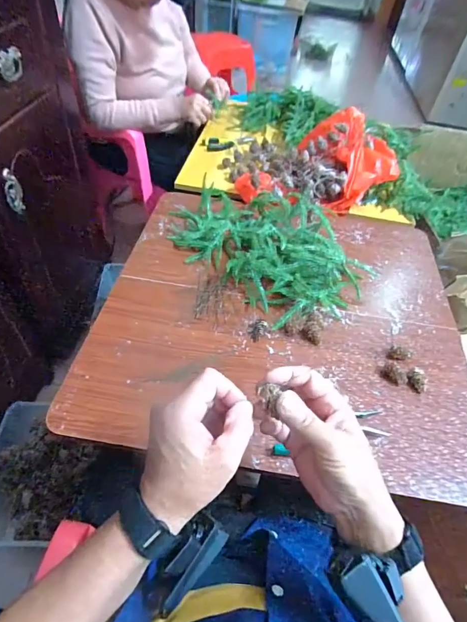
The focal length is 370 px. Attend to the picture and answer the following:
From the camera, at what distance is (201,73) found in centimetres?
123.9

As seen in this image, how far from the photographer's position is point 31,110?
29.33 inches

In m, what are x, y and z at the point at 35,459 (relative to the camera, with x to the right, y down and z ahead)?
(-0.431, 0.325, 0.812)

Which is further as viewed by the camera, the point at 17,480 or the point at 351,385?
the point at 17,480

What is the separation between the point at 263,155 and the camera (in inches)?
38.21

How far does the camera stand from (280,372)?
1.105 ft

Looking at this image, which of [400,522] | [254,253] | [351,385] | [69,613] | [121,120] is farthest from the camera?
[121,120]

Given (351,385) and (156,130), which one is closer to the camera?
(351,385)

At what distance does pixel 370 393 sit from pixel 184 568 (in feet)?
1.119

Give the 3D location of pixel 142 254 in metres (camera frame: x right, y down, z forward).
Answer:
(-0.165, -0.102, 0.683)

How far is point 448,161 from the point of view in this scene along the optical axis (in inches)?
52.83

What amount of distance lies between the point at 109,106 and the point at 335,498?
109.6 cm

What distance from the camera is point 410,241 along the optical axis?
79.4 cm

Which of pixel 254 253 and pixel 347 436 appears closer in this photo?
pixel 347 436

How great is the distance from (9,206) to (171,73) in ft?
2.237

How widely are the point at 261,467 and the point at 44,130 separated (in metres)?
0.800

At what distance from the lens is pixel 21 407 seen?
0.845 m

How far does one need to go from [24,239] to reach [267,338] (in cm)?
57.4

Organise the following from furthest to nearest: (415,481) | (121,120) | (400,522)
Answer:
(121,120) > (415,481) > (400,522)

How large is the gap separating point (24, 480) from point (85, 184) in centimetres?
73.8

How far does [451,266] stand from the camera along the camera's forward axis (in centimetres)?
88.8

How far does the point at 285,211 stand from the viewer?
691 millimetres

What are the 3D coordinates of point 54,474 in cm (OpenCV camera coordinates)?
(-39.3, 36.1, 81.8)
